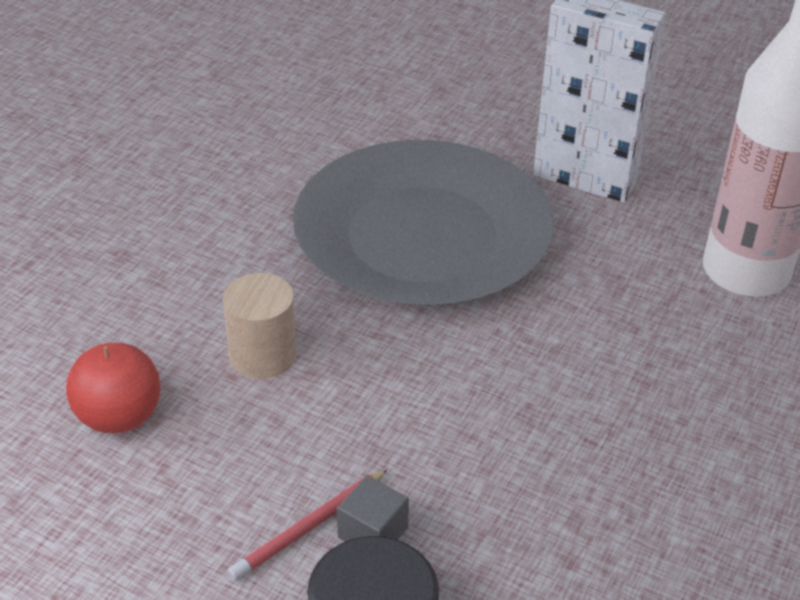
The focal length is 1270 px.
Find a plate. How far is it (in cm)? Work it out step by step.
Position in the image: (423, 222)
Endpoints: (293, 222), (553, 222)
Size in the image = 553 - 293 = 260 px
Actual size: about 22.7 cm
Distance = focal length * actual size / size in the image = 1270 * 22.7 / 260 = 110.9 cm
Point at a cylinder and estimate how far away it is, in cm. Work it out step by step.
Position in the image: (260, 325)
Endpoints: (255, 273), (265, 378)
Size in the image = sqrt((265 - 255)^2 + (378 - 273)^2) = 105 px
Actual size: about 8.2 cm
Distance = focal length * actual size / size in the image = 1270 * 8.2 / 105 = 99.2 cm
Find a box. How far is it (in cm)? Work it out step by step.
Position in the image: (597, 94)
Endpoints: (542, 87), (649, 106)
Size in the image = sqrt((649 - 542)^2 + (106 - 87)^2) = 109 px
Actual size: about 9.5 cm
Distance = focal length * actual size / size in the image = 1270 * 9.5 / 109 = 110.7 cm
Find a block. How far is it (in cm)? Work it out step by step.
Position in the image: (372, 511)
Endpoints: (337, 508), (408, 508)
Size in the image = 408 - 337 = 71 px
Actual size: about 4.9 cm
Distance = focal length * actual size / size in the image = 1270 * 4.9 / 71 = 87.6 cm
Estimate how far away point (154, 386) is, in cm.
93.0
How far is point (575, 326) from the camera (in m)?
1.042
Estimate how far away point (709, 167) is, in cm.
120.5
